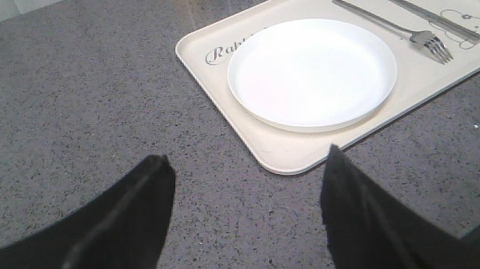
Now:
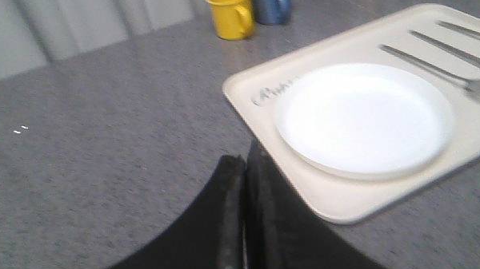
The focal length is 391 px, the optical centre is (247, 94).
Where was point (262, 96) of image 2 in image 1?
[215, 55]
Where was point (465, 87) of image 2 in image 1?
[410, 39]
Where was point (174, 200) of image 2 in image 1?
[126, 164]
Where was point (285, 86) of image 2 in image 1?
[238, 44]
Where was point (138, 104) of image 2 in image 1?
[85, 68]
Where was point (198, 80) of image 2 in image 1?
[149, 40]
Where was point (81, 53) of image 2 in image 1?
[22, 15]
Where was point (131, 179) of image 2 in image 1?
[80, 145]
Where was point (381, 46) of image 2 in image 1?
[334, 0]
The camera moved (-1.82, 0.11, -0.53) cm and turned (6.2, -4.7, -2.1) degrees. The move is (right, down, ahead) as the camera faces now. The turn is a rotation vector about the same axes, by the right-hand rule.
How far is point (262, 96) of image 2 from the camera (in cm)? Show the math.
Match in image 1: (215, 55)
Lens distortion: small
With the camera's turn undone = (215, 55) rotated by (-6.2, 4.7, 2.1) degrees = (248, 97)
Parallax in x = 248 - 262 = -14 px
Pixels from centre = 248 - 247 = 1 px
Depth = (focal length · move right - pixels from centre · move ahead) / parallax = (391 · (-1.82) - 1 · (-0.53)) / (-14) = (-711.62 - (-0.53)) / (-14) = -711.09 / (-14) = 50.8 cm
